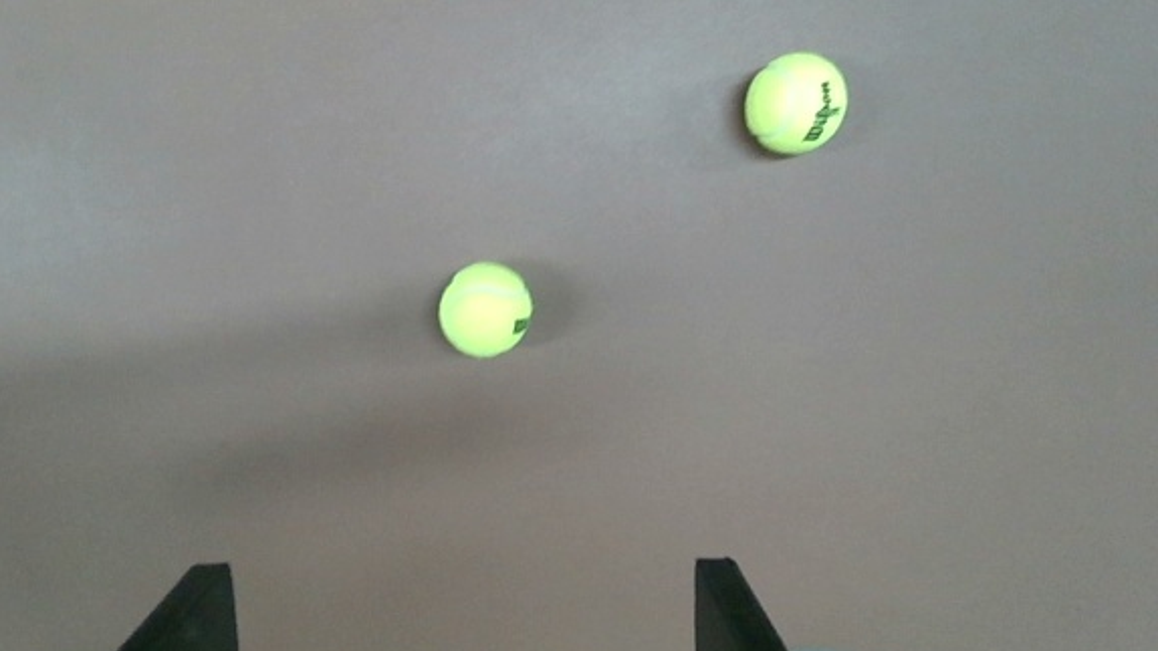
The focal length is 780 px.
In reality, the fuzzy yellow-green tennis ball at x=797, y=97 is 67mm wide.
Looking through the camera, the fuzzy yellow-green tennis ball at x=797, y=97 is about 532mm away.
